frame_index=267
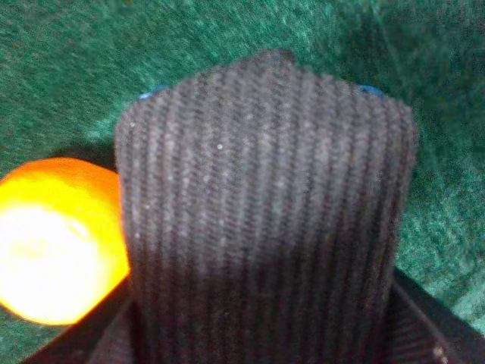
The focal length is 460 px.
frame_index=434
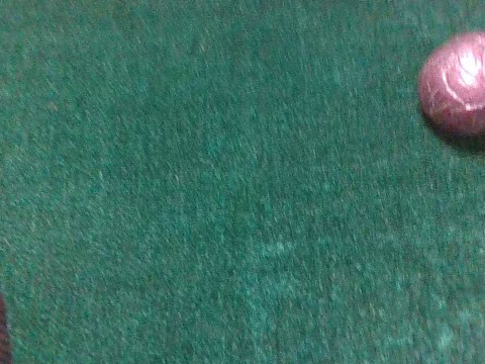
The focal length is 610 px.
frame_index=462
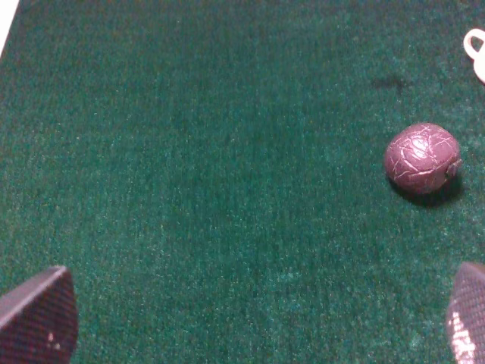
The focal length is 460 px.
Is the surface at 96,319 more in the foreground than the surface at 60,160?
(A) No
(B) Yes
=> B
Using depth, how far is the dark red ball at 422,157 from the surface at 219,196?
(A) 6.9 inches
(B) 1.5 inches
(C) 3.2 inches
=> A
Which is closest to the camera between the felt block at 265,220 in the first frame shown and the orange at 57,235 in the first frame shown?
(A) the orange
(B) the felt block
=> B
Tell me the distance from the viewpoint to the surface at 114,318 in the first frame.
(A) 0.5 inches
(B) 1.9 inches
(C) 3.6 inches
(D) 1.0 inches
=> C
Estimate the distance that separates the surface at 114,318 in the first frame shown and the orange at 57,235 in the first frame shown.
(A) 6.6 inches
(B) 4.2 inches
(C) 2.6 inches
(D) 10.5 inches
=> B
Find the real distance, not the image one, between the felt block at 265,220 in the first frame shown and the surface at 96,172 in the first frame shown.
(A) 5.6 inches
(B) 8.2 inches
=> A
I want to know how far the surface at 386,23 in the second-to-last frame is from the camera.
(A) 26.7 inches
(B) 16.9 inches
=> B
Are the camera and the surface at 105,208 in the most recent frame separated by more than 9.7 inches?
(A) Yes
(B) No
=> A
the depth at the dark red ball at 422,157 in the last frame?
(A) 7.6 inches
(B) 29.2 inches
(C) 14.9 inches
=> C
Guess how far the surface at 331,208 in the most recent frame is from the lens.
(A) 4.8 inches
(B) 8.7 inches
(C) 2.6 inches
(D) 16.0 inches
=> D
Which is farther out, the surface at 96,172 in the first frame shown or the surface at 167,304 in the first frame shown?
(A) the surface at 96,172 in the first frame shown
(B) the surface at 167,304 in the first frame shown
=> A
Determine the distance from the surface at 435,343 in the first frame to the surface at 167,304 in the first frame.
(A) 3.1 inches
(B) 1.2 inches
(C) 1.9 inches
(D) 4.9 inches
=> C
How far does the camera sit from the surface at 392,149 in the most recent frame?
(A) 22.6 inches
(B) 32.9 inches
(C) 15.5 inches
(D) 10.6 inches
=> C
